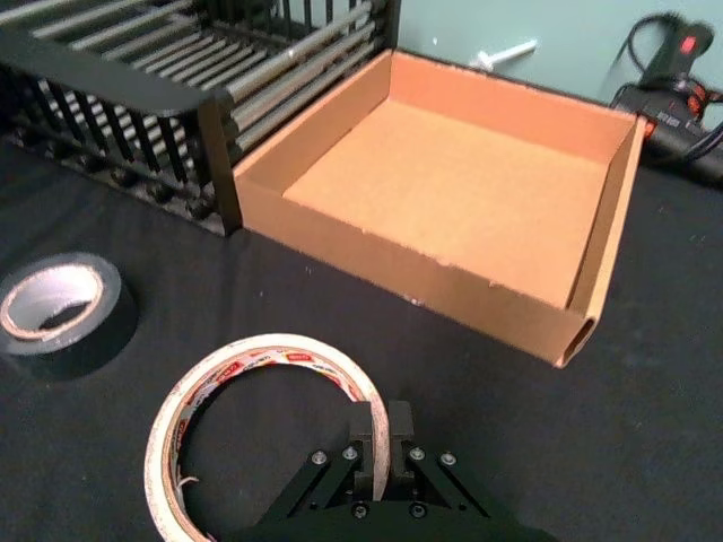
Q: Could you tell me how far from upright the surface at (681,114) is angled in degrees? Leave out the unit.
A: 62
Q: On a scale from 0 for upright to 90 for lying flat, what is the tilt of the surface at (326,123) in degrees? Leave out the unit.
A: 1
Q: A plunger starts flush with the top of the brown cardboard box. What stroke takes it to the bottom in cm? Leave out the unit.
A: 4
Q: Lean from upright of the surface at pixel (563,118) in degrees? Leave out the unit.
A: 4
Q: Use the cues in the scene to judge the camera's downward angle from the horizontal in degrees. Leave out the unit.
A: 48
